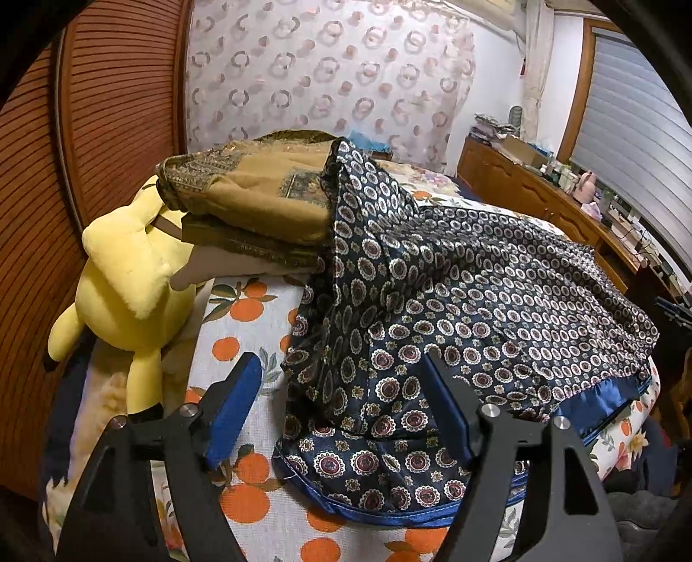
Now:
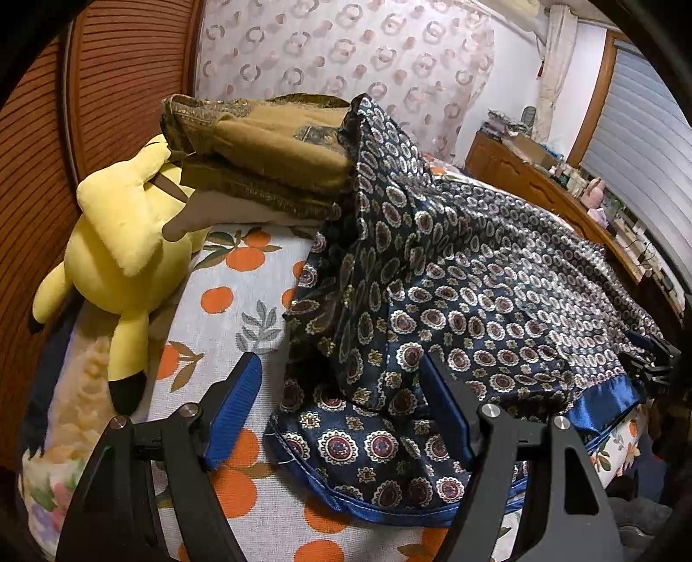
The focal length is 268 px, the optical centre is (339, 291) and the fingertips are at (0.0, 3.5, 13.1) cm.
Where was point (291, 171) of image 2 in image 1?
[278, 229]
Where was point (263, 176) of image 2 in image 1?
[254, 233]
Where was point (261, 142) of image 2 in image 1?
[249, 204]
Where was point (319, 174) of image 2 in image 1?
[303, 230]
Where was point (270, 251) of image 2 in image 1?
[268, 300]
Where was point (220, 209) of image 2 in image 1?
[220, 264]
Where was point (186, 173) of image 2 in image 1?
[185, 231]
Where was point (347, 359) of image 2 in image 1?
[331, 398]
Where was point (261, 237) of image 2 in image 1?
[258, 288]
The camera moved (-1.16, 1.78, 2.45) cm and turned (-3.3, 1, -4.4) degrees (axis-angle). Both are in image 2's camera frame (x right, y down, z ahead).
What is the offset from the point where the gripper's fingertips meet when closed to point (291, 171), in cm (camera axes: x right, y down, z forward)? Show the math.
In image 1: (278, 229)
Lens distortion: too large to triangulate
Depth by eye ≈ 15.0 cm
Right of the camera ≈ -2.9 cm
Down from the camera ≈ -7.3 cm
Offset = (right, down, depth) - fingertips = (-2.9, -7.3, 15.0) - (0.0, 3.5, 13.1) = (-2.9, -10.8, 1.9) cm
Would closing now pinch that exact spot? no
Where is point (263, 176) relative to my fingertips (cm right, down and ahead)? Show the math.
In image 1: (254, 233)
Lens distortion: too large to triangulate
Depth by eye ≈ 15.4 cm
Right of the camera ≈ -4.8 cm
Down from the camera ≈ -7.3 cm
Offset = (right, down, depth) - fingertips = (-4.8, -7.3, 15.4) - (0.0, 3.5, 13.1) = (-4.8, -10.8, 2.3) cm
Would closing now pinch that exact spot? no
